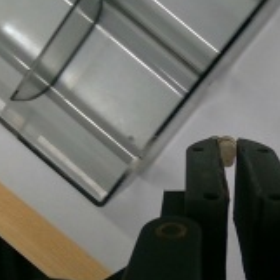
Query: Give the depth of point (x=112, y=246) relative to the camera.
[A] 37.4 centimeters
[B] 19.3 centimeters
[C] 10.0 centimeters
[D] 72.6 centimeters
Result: [B] 19.3 centimeters
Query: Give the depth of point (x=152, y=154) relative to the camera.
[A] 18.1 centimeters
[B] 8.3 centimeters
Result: [A] 18.1 centimeters
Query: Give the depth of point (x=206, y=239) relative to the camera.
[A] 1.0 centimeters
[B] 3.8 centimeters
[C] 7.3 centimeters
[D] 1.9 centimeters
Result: [C] 7.3 centimeters
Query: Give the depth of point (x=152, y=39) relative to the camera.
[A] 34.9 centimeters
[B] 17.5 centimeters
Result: [B] 17.5 centimeters
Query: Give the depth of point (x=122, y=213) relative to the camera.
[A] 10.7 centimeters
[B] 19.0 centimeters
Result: [B] 19.0 centimeters
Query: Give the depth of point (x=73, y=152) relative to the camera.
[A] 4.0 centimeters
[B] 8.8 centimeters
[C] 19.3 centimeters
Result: [C] 19.3 centimeters
